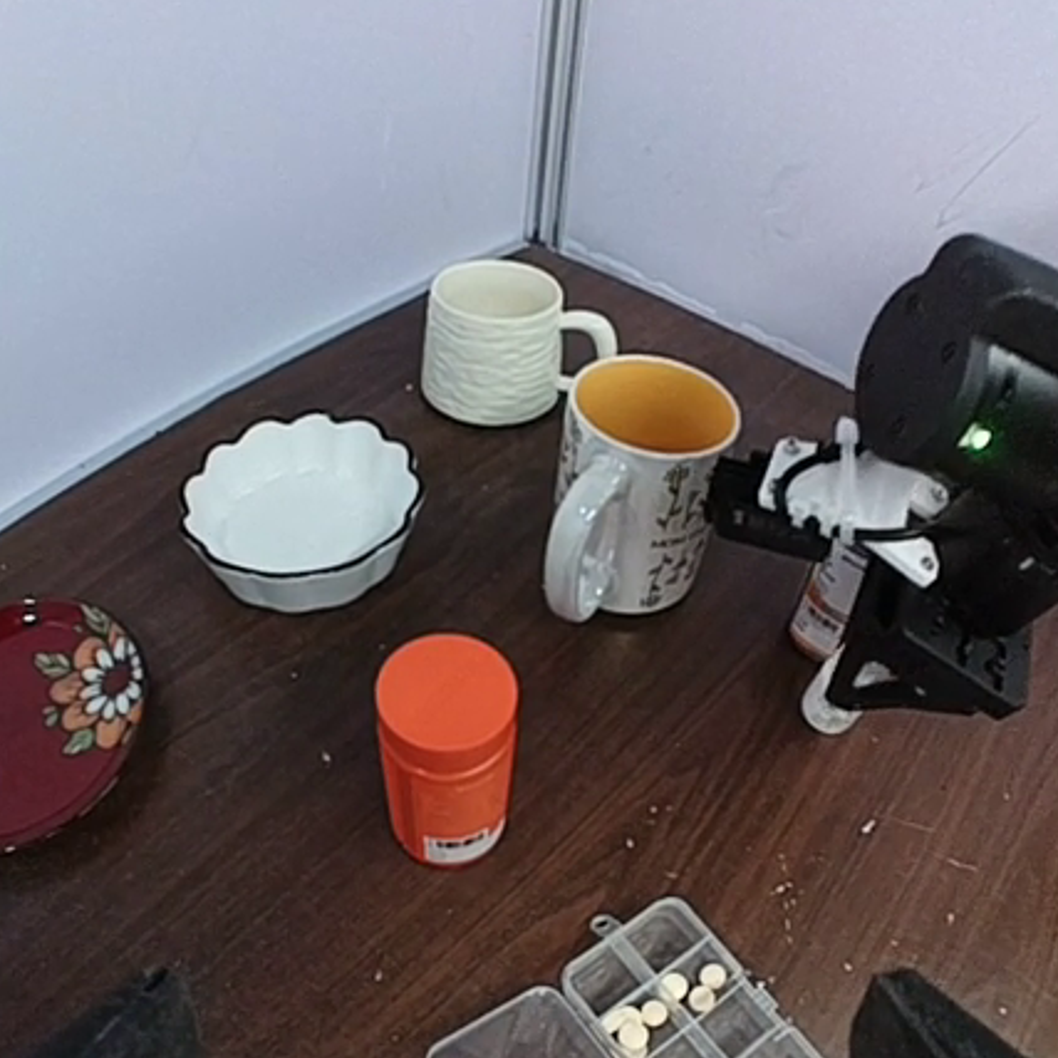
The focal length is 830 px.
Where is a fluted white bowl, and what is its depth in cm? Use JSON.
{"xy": [303, 509], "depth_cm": 49.3}
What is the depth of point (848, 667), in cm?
33.2
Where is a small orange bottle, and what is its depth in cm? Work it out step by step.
Location: (444, 690)
Edge pixels: (382, 750), (514, 750)
Apparent span = 514 - 382 = 132 px
Physical span ≈ 4.9 cm
Distance = focal length * physical span / apparent span = 830 * 4.9 / 132 = 30.8 cm
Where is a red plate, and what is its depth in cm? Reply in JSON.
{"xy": [16, 722], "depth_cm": 38.1}
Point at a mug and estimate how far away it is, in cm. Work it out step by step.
Location: (650, 422)
Edge pixels: (626, 613), (660, 357)
Apparent span = sqrt((660 - 626)^2 + (613 - 357)^2) = 258 px
Physical span ≈ 14.0 cm
Distance = focal length * physical span / apparent span = 830 * 14.0 / 258 = 45.0 cm
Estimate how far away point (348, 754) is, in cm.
39.7
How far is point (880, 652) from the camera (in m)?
0.296
